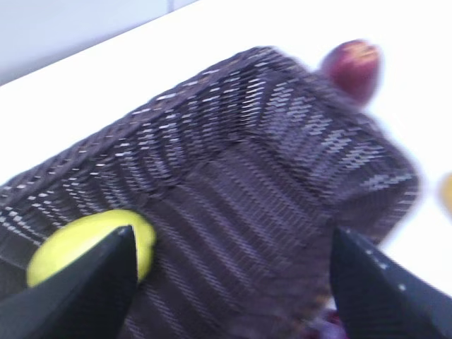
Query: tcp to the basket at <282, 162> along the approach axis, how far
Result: That'd be 0.257 m.
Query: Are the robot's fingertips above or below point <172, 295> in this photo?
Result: In the photo, the robot's fingertips are above point <172, 295>.
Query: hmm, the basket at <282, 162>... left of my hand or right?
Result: I'd say right.
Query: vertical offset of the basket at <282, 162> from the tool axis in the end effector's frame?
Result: It's 0.065 m down.
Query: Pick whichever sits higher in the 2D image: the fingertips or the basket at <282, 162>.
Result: In the 2D image, the basket at <282, 162> appears higher than the fingertips.
